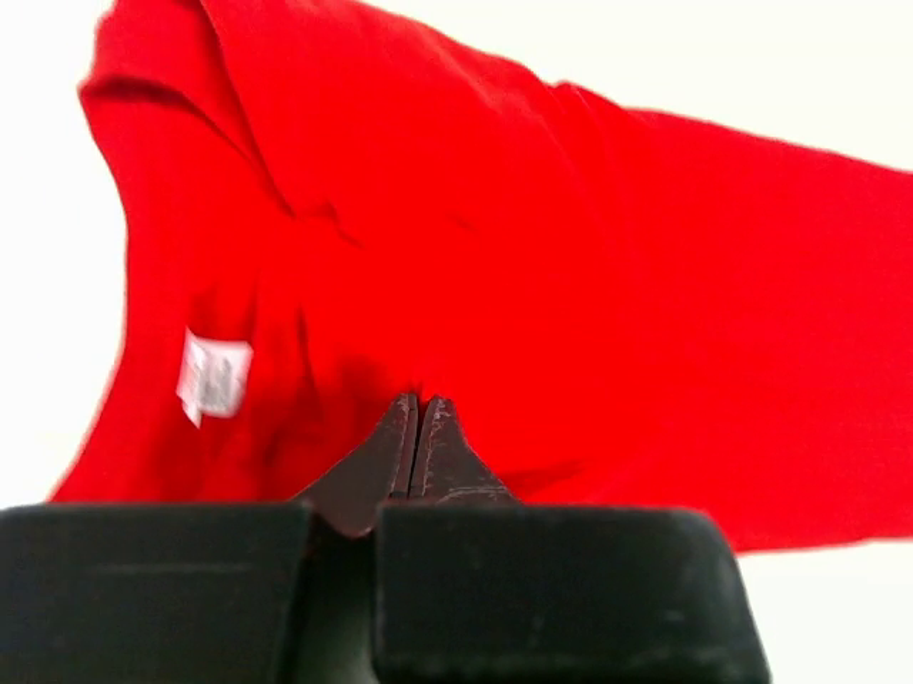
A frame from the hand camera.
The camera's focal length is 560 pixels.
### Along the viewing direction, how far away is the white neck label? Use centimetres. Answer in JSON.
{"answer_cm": 19.5}

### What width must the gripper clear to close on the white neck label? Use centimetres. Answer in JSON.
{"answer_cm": 2.3}

